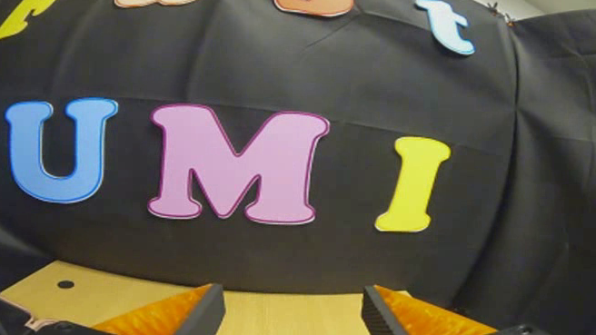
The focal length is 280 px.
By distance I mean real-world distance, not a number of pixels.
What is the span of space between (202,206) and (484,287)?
3.166 ft

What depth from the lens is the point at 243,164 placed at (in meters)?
0.589

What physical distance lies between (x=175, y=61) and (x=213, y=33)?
0.365 ft

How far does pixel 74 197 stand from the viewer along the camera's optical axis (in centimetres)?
51.3

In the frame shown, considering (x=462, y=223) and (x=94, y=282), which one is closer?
(x=94, y=282)

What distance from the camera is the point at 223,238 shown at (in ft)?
2.028

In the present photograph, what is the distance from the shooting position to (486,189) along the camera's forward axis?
2.356 ft

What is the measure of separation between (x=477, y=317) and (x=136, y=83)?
132.5 centimetres

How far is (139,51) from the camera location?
496 mm

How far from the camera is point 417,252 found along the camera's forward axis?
716 mm

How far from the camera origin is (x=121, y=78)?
49.8 centimetres

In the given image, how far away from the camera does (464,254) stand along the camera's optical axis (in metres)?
0.760

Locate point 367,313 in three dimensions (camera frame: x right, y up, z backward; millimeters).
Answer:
(37, -85, -120)

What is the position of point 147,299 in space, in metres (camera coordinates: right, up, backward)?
(-0.384, -0.365, -0.536)

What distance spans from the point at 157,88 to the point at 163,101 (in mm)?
40

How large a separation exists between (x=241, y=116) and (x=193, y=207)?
25.4 centimetres

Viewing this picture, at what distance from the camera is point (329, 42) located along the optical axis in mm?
573

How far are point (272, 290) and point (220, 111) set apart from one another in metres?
0.529

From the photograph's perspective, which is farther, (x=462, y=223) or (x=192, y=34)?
(x=462, y=223)

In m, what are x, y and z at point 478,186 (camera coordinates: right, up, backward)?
(0.558, -0.047, -0.709)

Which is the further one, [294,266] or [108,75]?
[294,266]
